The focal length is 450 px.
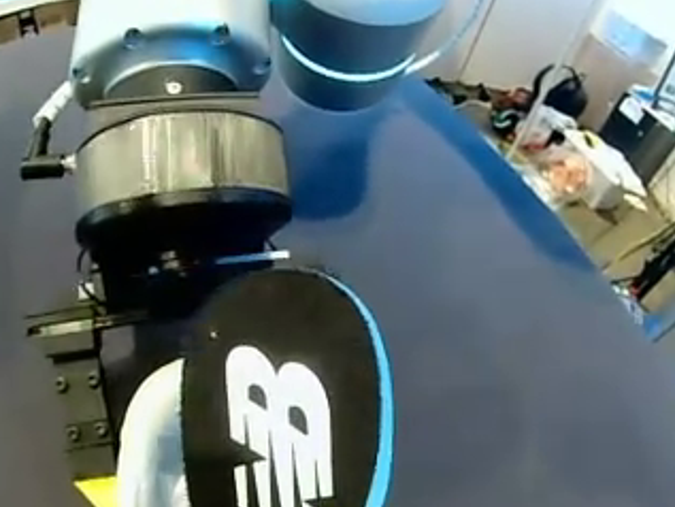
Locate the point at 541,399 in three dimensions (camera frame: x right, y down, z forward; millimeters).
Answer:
(144, 98, 280)

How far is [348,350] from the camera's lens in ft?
0.379

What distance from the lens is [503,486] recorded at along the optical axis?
0.757 ft

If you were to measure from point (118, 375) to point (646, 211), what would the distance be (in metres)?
2.886

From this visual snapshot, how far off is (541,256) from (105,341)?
36.5cm

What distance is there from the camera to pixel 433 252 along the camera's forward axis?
14.09 inches

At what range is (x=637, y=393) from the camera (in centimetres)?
30.3

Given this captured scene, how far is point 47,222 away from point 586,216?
2.233 m

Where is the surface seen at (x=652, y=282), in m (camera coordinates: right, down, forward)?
(0.940, 0.041, 1.114)

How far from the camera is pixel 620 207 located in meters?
2.189

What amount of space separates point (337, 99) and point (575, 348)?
26.7cm

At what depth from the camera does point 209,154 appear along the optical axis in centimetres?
11.2

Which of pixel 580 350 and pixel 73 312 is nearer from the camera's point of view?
pixel 73 312

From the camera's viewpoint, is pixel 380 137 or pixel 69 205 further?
pixel 380 137

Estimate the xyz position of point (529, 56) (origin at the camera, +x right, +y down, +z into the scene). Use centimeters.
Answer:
(109.9, -122.8, 234.4)

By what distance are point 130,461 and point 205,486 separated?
0.033 m

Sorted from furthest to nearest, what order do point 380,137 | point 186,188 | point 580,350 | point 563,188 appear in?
point 563,188 → point 380,137 → point 580,350 → point 186,188

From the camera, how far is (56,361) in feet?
0.503

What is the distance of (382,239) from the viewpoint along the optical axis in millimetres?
354

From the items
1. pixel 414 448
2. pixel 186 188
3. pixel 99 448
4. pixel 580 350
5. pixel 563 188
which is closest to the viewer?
pixel 186 188

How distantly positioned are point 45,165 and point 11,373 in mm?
143

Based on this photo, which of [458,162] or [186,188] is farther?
[458,162]

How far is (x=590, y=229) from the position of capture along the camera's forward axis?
1.919 metres
